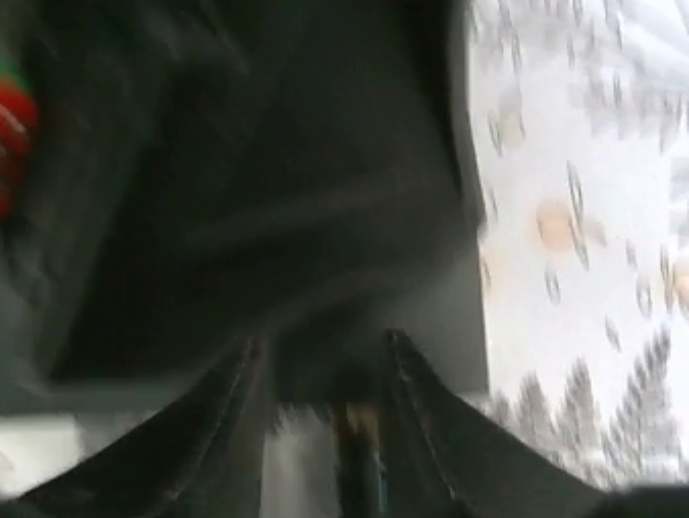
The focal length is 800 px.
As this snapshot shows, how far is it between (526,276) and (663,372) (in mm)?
39

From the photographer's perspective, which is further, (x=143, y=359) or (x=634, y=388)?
(x=634, y=388)

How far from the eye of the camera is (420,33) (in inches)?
3.77

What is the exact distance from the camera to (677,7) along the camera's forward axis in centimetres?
20.0

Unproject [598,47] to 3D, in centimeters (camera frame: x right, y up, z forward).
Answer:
(6.3, 5.3, 20.0)

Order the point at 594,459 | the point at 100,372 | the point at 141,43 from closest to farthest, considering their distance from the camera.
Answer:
the point at 141,43, the point at 100,372, the point at 594,459

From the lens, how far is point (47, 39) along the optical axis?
0.088 meters

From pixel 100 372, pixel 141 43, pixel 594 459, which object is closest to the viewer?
pixel 141 43

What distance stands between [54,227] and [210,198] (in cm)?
1.7

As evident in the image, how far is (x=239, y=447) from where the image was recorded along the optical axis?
0.332 feet

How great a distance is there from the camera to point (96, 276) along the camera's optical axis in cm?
8.4

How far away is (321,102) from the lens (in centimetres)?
9.6

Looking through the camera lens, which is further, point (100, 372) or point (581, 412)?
point (581, 412)

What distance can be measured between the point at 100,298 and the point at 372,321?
9.0 centimetres

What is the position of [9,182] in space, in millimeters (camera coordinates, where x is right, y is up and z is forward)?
(-42, 10, 99)

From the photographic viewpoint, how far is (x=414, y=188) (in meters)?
0.120

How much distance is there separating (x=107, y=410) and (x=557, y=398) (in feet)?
0.357

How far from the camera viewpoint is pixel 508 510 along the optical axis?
7.1cm

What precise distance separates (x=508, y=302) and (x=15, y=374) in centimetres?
11.5

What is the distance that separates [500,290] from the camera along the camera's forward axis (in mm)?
195

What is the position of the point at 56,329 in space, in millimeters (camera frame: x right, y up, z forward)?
(-31, -8, 86)

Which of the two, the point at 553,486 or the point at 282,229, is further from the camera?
the point at 282,229

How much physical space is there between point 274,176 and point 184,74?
3.3cm
